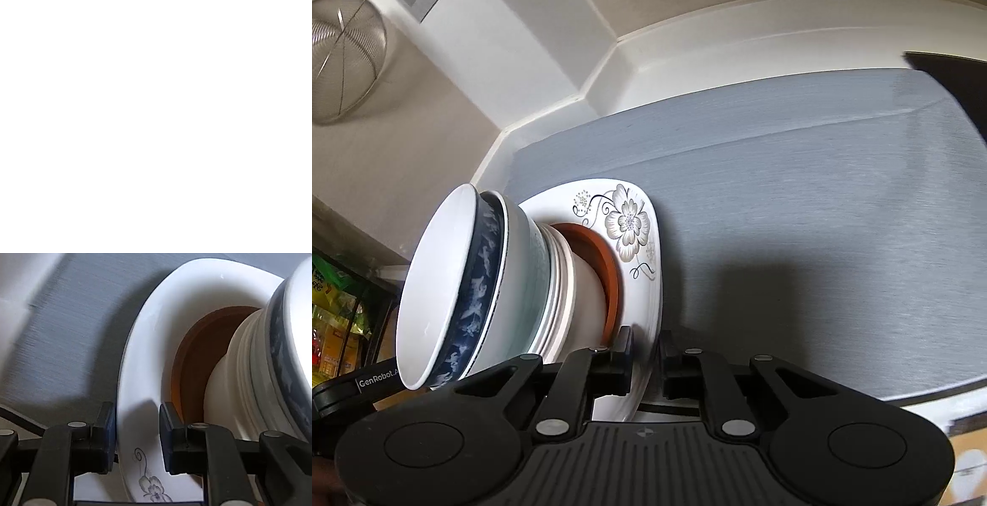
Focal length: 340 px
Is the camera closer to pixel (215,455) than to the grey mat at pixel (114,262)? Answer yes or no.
yes
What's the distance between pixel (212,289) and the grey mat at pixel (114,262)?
approximately 8.5 centimetres
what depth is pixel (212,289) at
approximately 20.7 centimetres
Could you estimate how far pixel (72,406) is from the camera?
approximately 18.8 centimetres
